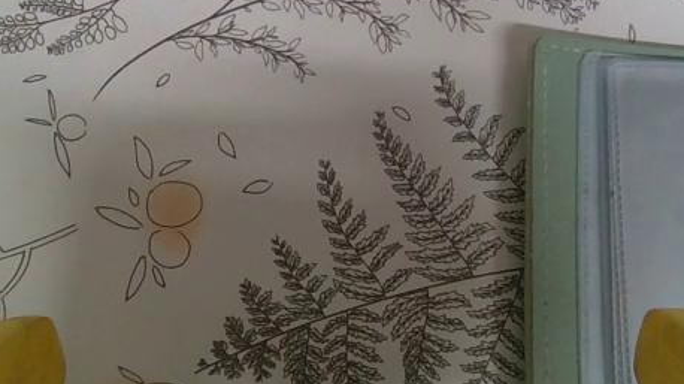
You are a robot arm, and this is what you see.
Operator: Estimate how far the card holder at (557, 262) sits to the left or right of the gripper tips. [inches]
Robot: Right: 1.9 in
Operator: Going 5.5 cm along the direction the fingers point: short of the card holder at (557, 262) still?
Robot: No
